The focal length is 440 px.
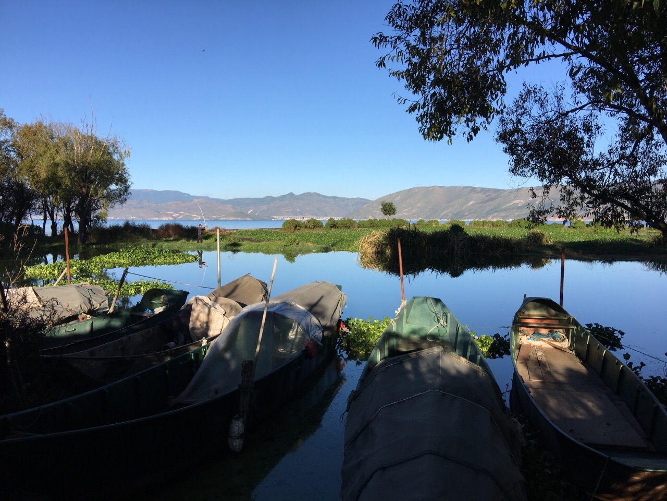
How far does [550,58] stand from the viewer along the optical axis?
8633 mm

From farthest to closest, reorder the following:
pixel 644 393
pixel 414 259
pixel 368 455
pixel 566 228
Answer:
pixel 566 228
pixel 414 259
pixel 644 393
pixel 368 455

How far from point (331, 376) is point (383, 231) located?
89.9ft

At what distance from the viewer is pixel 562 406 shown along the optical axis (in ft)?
25.0

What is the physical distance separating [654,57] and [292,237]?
42.6 metres

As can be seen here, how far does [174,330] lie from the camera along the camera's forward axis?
11.2 meters

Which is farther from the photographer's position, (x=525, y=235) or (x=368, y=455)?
(x=525, y=235)

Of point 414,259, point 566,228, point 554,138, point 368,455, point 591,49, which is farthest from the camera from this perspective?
point 566,228

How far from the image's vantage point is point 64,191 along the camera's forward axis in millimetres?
38031

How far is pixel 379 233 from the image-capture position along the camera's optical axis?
3706cm

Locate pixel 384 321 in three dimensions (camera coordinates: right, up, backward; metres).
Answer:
(1.55, -2.15, -13.31)

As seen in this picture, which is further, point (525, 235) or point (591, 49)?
point (525, 235)

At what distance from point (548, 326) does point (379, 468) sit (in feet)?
24.5

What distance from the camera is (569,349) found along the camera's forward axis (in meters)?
10.1

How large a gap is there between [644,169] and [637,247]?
29777 millimetres

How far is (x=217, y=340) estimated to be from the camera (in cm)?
857

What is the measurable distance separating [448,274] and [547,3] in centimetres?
1928

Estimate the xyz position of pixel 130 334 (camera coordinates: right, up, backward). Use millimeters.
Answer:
(-4777, -1976, -10344)

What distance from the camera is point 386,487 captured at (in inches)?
167

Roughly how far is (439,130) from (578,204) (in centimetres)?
399

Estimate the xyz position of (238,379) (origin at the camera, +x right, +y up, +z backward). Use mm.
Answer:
(-1715, -2338, -7988)

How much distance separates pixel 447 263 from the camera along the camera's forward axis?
30234 mm
